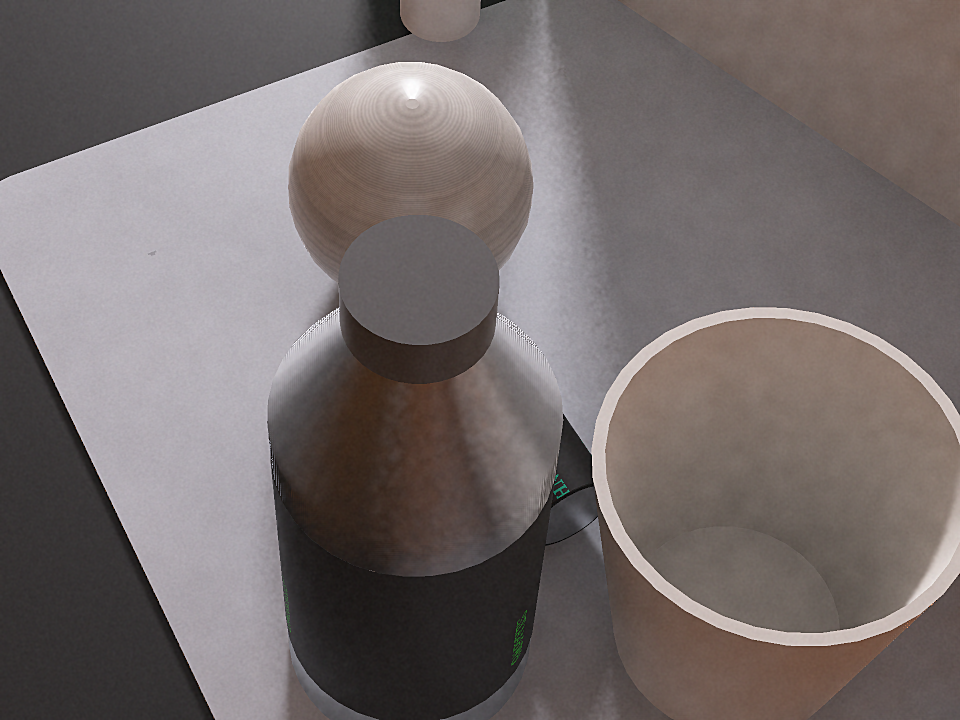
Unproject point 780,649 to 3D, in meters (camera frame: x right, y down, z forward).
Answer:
(0.063, 0.060, 0.394)

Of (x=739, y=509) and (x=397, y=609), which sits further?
(x=739, y=509)

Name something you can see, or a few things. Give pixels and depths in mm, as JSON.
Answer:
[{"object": "bottle", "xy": [413, 482], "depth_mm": 367}, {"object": "ball", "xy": [408, 160], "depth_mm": 481}]

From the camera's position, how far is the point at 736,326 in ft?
1.437

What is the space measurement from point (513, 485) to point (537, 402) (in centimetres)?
1.8

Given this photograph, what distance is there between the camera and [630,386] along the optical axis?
42.7 cm

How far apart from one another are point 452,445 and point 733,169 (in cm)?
22.9

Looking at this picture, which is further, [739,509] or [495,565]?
[739,509]

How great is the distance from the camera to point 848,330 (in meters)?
0.436

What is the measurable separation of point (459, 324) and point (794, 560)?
0.579 ft

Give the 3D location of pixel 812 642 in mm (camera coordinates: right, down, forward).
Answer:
(69, 59, 392)

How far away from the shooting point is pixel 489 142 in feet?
1.610

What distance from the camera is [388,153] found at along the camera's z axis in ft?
1.582

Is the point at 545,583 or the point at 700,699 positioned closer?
the point at 700,699

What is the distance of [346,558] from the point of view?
385 mm

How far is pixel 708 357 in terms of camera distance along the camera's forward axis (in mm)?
443

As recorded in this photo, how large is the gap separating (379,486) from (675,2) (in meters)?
0.267

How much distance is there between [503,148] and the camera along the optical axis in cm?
49.4
